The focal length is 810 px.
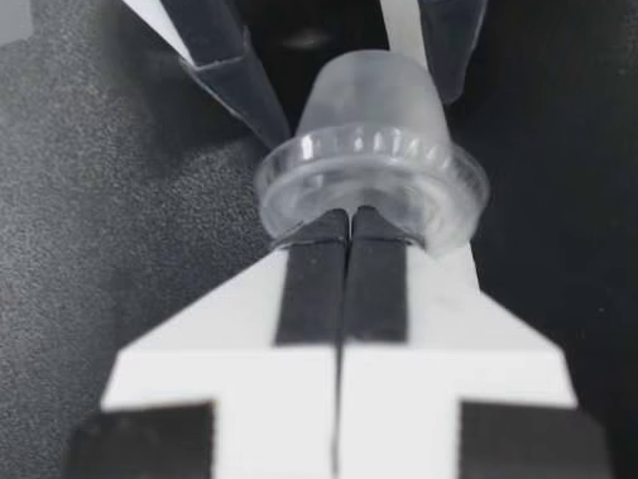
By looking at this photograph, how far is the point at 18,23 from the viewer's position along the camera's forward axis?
220mm

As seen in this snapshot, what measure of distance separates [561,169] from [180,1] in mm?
92

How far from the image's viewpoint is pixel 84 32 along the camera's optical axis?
0.704 feet

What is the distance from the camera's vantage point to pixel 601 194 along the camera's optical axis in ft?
0.578

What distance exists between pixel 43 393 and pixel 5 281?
0.031 m

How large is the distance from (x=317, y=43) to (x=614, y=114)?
7.2cm

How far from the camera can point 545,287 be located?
0.573 ft

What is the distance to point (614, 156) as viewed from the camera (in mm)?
177

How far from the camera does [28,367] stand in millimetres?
200

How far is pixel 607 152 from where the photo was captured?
178mm

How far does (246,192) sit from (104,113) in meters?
0.045

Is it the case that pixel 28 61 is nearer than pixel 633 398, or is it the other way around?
pixel 633 398

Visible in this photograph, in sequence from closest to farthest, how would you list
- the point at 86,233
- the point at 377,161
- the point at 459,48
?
the point at 377,161
the point at 459,48
the point at 86,233

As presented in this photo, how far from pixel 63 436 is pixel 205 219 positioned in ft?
0.204

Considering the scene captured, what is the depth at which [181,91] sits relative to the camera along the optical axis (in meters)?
0.205

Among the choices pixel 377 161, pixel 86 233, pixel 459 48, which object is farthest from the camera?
pixel 86 233

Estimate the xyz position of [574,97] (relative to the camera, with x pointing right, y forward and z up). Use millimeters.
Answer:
(58, 182, 32)

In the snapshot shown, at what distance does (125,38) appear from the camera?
21.1cm

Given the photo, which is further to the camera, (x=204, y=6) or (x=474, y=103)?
(x=474, y=103)

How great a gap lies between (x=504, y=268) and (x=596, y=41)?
0.188 feet

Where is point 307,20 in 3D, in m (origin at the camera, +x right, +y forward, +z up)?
(-0.003, 0.200, 0.054)

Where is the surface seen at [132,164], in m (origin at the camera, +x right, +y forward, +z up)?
(-0.047, 0.204, 0.019)

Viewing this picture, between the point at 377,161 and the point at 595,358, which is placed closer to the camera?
the point at 377,161
